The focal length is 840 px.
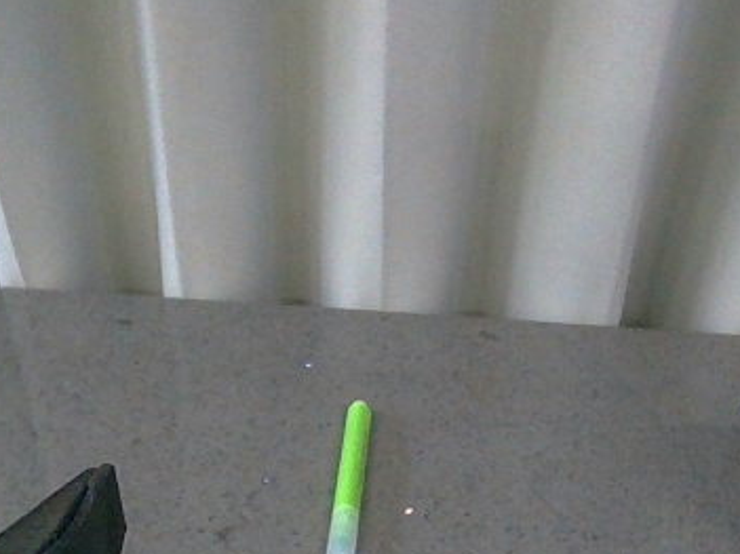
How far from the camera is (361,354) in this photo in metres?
0.625

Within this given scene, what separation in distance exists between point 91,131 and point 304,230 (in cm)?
17.9

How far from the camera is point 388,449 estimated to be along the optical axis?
526 millimetres

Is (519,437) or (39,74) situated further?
(39,74)

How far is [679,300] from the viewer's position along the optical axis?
69.8cm

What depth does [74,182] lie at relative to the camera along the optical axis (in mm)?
664

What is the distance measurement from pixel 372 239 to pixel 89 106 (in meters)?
0.235

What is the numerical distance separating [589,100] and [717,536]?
0.297 m

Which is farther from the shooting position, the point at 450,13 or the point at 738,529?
the point at 450,13

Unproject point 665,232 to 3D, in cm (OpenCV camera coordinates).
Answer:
(23.7, -3.5, 67.7)

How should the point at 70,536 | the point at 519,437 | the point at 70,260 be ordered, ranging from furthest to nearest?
the point at 70,260
the point at 519,437
the point at 70,536

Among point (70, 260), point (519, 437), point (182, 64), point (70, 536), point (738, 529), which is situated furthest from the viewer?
point (70, 260)

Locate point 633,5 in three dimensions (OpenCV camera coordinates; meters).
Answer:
(0.169, -0.174, 0.547)

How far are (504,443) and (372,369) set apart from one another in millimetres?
119

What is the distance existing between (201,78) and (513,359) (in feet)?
0.993

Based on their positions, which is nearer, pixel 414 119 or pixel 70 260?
pixel 414 119

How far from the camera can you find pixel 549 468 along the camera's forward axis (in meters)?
0.516

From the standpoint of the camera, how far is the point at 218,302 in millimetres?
685

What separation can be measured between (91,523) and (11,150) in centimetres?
59.1

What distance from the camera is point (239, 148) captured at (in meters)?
0.634

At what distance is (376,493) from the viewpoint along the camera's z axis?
48.9 centimetres

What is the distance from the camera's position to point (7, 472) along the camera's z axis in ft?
1.617

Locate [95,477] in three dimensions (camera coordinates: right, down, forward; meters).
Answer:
(-0.032, 0.023, 0.096)
